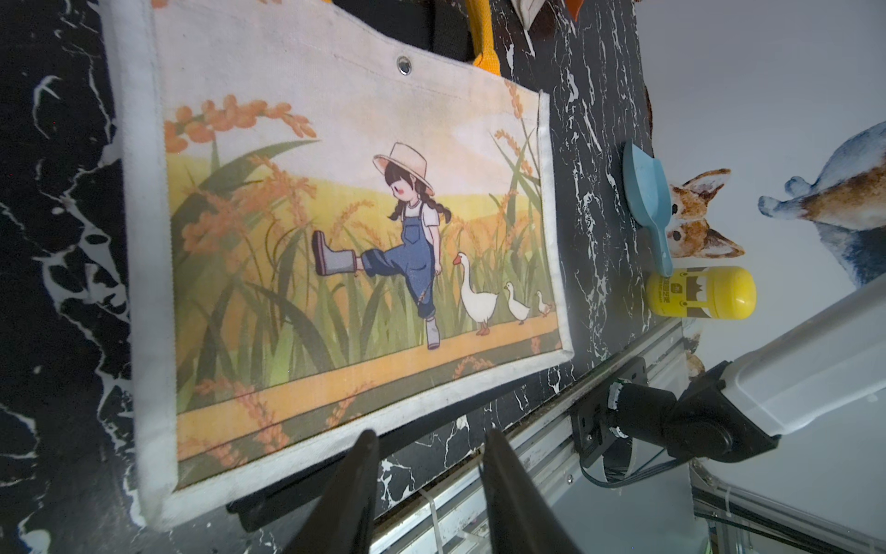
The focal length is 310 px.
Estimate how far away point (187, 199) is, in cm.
14.4
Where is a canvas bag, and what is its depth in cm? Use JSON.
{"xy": [266, 97], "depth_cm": 16.7}
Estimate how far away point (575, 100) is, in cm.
41.1
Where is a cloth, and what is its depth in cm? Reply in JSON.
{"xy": [407, 260], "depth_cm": 22.0}
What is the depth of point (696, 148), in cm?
55.3
